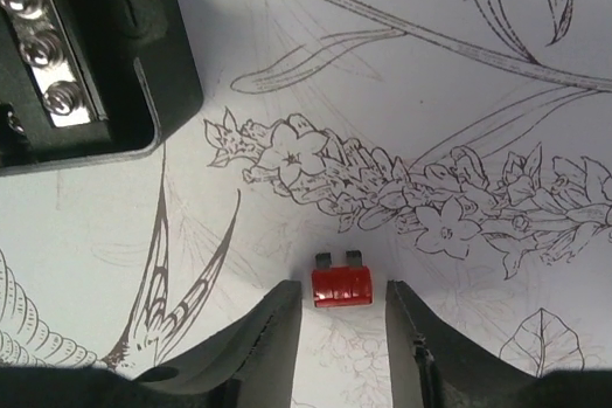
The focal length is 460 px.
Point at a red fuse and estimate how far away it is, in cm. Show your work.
Pixel: (346, 285)
Edges: (312, 281), (370, 277)
Apparent span = √((370 − 312)² + (281 − 277)²) = 58 px
Actual span ≈ 1.8 cm
Distance = focal length × actual span / apparent span = 460 × 1.8 / 58 = 14.3 cm
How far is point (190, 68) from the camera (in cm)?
11.6
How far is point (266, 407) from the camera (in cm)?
8.6
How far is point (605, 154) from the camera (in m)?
0.131
